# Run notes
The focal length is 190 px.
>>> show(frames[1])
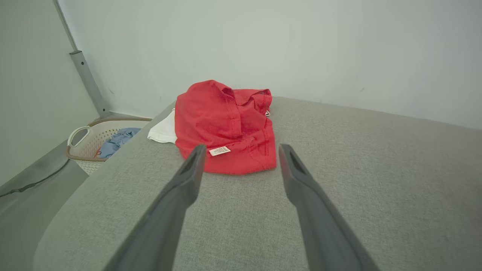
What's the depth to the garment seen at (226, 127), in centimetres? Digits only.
31.4
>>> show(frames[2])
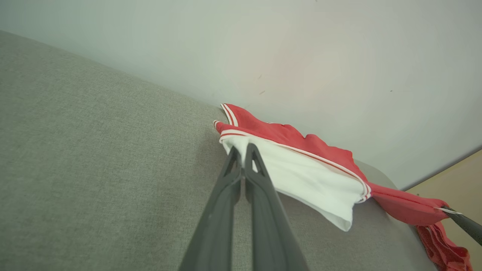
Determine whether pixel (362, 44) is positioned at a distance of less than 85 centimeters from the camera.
Yes
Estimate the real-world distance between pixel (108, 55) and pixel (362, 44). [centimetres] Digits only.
59.6
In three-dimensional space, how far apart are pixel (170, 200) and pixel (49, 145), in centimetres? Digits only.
11.7
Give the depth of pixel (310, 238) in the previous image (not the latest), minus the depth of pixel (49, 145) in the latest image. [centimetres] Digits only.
-8.9
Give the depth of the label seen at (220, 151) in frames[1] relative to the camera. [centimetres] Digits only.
27.5
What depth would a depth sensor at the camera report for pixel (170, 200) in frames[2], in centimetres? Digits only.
17.3
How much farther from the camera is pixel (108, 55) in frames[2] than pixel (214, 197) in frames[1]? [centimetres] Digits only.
14.4
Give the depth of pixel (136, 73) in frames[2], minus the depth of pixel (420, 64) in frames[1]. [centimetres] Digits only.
-7.3
